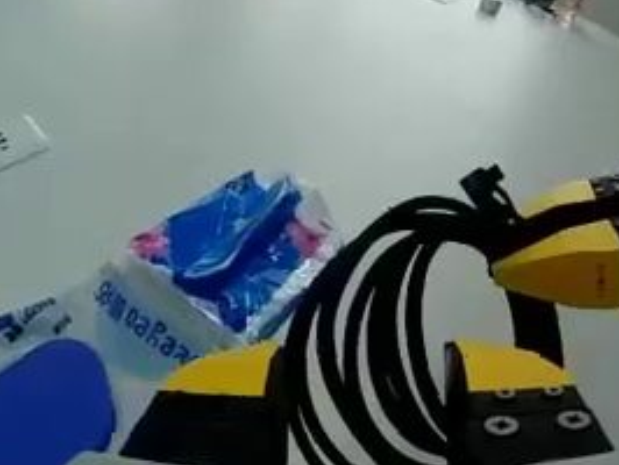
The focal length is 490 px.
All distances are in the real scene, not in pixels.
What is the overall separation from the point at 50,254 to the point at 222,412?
277 millimetres

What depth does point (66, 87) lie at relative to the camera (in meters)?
0.436

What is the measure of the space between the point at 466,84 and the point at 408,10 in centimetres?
28.1

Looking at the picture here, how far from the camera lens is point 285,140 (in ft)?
1.532

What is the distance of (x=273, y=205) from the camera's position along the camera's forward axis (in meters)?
0.353

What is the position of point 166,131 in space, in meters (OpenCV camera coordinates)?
(-0.134, -0.089, 0.433)

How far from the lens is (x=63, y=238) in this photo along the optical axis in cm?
32.4

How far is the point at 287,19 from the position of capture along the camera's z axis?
2.220 ft

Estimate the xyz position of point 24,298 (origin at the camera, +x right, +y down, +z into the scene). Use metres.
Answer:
(-0.187, 0.052, 0.282)

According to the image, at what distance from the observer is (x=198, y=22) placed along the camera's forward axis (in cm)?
59.8

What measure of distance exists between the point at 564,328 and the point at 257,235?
26.6cm

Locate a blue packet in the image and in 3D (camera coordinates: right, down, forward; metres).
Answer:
[226, 240], at (-0.056, 0.007, 0.333)

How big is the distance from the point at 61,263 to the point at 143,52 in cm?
30.7

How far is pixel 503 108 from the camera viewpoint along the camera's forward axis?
64.6 cm

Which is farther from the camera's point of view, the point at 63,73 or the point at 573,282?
the point at 63,73

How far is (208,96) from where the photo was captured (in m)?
0.487

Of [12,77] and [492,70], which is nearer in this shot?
[12,77]

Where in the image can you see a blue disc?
(29, 403)

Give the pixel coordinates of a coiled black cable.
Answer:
[350, 380]

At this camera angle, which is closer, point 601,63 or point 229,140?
point 229,140
